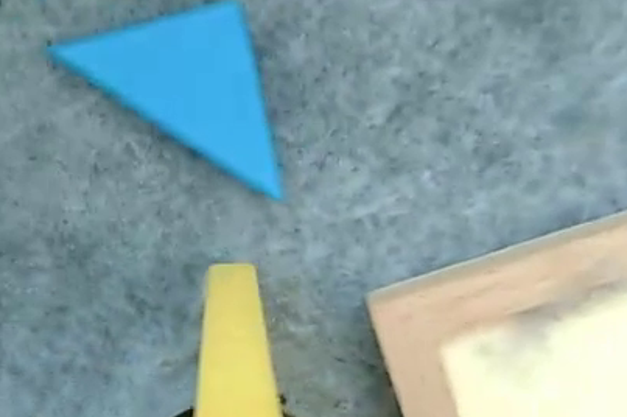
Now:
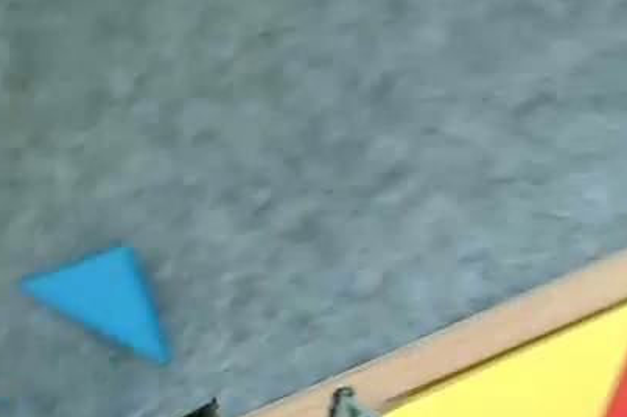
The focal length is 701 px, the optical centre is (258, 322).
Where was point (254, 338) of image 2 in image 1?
[414, 175]
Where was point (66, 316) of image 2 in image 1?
[118, 115]
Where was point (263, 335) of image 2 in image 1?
[429, 171]
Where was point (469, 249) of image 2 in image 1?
out of view
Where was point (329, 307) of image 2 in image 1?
[540, 135]
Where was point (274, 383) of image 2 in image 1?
[433, 246]
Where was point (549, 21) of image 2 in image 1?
out of view
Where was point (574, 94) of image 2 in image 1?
out of view
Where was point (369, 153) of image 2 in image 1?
out of view
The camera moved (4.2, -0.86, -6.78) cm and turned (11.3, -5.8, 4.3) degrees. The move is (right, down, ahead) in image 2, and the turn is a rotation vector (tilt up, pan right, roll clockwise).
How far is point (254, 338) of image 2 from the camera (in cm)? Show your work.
Same point in image 1: (414, 175)
Lens distortion: small
Without the rotation = (414, 175) rotated by (-11.3, 5.8, -4.3) degrees = (480, 299)
Shift in x = 480 - 254 = 226 px
Pixels from centre = 480 - 258 = 222 px
Depth = (focal length · move right - pixels from centre · move ahead) / shift = (701 · 4.2 - 222 · (-6.78)) / 226 = (2944.2 - (-1505.16)) / 226 = 4449.36 / 226 = 19.7 cm
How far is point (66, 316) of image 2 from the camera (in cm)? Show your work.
Same point in image 1: (118, 115)
Lens distortion: small
Without the rotation = (118, 115) rotated by (-11.3, 5.8, -4.3) degrees = (185, 269)
Shift in x = 185 - 66 = 119 px
Pixels from centre = 185 - 258 = -73 px
Depth = (focal length · move right - pixels from centre · move ahead) / shift = (701 · 4.2 - (-73) · (-6.78)) / 119 = (2944.2 - 494.94) / 119 = 2449.26 / 119 = 20.6 cm
